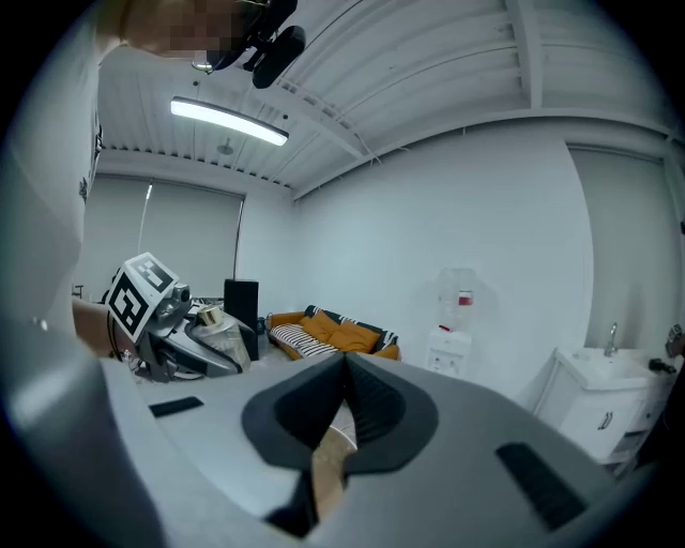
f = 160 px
Input: Compare the spot at (428, 146) with the spot at (290, 265): which one is closer to the camera?
Output: the spot at (428, 146)
Input: At what distance from the camera does the spot at (216, 221) appear? (in m) Round it.
Output: 2.6 m
Input: Estimate the camera's range to the spot at (410, 165). (in m) Round it.
Output: 1.6 m
Input: Out of the spot at (277, 288) and the spot at (309, 151), which one is the farther away?
Output: the spot at (277, 288)
Input: distance from camera to the spot at (346, 229)? (in m) Round it.
Output: 2.3 m
